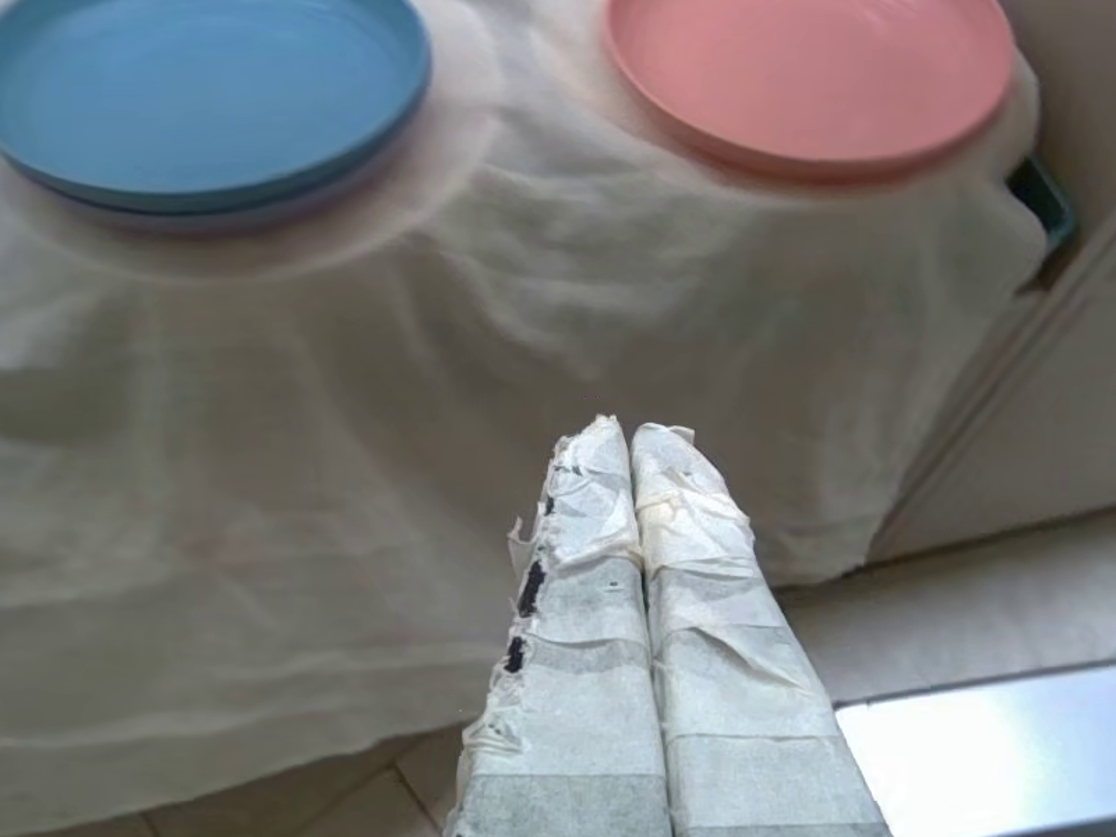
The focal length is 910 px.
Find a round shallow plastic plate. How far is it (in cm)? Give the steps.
Position in the image: (808, 85)
Opposite edges: (636, 88), (1007, 88)
Apparent size = 1007 - 636 = 371 px
Physical size ≈ 17.3 cm
Depth = focal length * physical size / apparent size = 910 * 17.3 / 371 = 42.4 cm
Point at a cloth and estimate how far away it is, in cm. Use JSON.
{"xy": [95, 483], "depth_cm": 38.6}
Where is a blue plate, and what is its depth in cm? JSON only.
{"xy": [163, 103], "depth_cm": 39.8}
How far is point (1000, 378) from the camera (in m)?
0.563
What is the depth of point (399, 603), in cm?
45.5
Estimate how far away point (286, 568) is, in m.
0.427
